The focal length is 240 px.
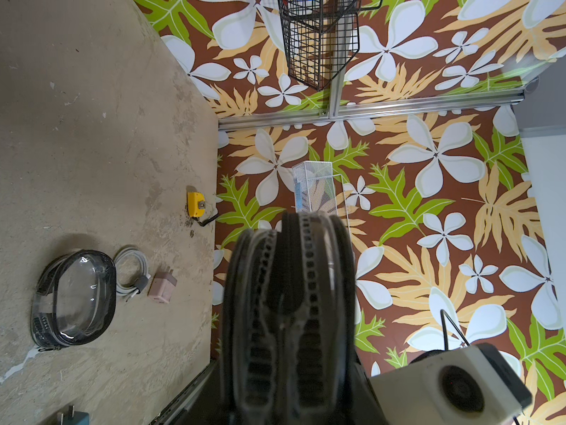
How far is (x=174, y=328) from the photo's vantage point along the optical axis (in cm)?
51.2

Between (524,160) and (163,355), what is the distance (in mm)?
1062

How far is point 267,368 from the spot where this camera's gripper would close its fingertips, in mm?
39

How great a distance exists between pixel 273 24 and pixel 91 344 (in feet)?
2.020

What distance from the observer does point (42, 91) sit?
272 mm

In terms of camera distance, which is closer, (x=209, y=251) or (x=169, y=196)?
(x=169, y=196)

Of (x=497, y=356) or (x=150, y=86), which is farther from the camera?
(x=150, y=86)

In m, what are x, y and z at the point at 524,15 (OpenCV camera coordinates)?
(0.493, -0.376, 0.485)

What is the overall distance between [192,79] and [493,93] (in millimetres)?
894

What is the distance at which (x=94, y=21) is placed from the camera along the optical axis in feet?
1.122

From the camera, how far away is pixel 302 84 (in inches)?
26.79

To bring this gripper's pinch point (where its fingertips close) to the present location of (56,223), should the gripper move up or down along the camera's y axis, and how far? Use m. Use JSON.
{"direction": "up", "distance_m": 0.037}

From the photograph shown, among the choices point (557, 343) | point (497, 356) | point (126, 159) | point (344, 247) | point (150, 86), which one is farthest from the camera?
point (557, 343)

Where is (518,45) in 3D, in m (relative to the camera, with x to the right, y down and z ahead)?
(0.554, -0.367, 0.558)

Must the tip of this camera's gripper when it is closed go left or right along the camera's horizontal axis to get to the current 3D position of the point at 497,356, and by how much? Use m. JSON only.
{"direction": "right", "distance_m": 0.123}

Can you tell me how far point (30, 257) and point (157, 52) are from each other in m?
0.422

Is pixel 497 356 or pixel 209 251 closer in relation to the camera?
pixel 497 356

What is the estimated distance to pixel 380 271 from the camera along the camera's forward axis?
2.305ft

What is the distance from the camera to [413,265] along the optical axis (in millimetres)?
693

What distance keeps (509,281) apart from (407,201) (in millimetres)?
324

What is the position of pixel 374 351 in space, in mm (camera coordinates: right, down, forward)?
(255, 362, 671)

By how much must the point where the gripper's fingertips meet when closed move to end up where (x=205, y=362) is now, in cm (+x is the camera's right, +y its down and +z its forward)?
(-21.0, 33.2, 55.4)

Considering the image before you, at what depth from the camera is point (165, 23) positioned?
0.487m

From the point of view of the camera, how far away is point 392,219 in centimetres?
72.3

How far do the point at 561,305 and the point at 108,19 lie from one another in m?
1.159

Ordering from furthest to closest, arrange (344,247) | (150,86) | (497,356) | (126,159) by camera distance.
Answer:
(150,86)
(126,159)
(497,356)
(344,247)

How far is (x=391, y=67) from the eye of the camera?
619 millimetres
